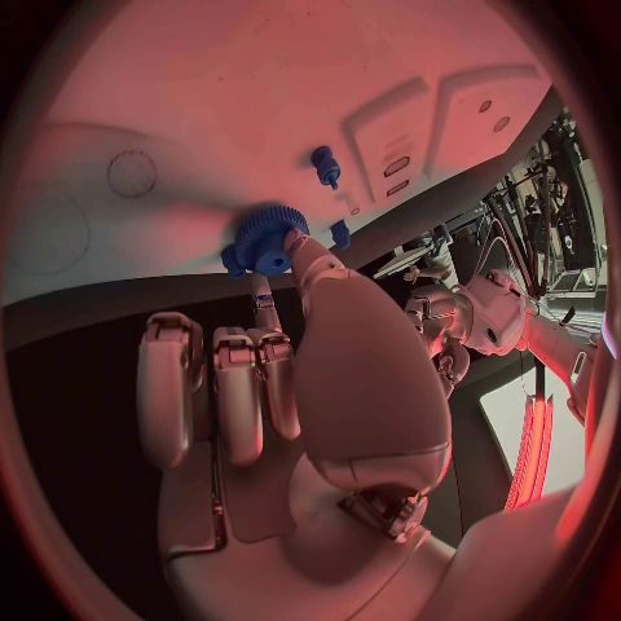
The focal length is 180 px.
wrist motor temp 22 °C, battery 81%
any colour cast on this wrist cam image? yes, a reddish-pink tint
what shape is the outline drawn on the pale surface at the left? a circle
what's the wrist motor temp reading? 22 °C
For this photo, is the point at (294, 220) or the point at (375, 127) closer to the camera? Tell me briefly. The point at (375, 127) is in front.
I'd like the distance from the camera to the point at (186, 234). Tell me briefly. I'd estimate 9.9 cm.
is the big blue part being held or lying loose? It's being held between the gripper's fingers.
